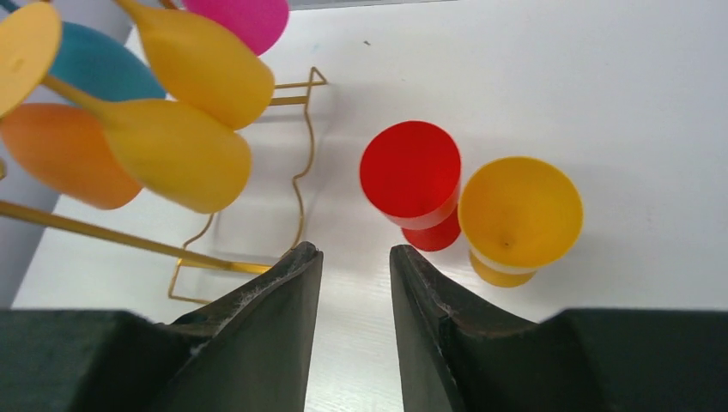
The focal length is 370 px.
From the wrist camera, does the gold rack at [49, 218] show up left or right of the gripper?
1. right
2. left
2. left
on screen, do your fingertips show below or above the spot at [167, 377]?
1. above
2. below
1. above
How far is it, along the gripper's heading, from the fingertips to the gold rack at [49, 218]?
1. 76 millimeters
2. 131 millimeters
1. 76 millimeters
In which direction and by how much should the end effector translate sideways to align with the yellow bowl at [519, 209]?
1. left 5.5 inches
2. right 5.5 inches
2. right 5.5 inches
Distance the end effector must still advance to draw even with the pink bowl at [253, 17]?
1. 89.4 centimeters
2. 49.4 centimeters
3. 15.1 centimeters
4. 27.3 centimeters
4. 27.3 centimeters
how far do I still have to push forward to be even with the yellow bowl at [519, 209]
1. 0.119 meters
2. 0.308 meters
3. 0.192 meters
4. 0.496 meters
1. 0.119 meters
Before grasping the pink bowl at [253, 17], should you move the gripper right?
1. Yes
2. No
2. No
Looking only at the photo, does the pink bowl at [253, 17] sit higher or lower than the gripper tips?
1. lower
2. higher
2. higher
